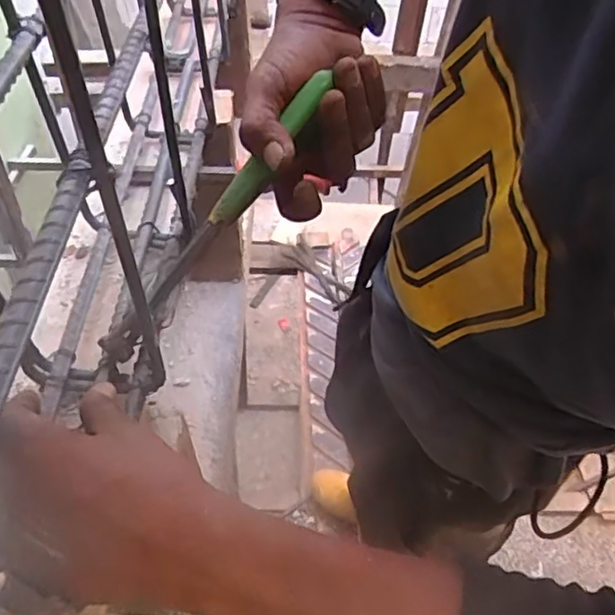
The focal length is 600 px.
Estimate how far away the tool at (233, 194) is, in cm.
36.9
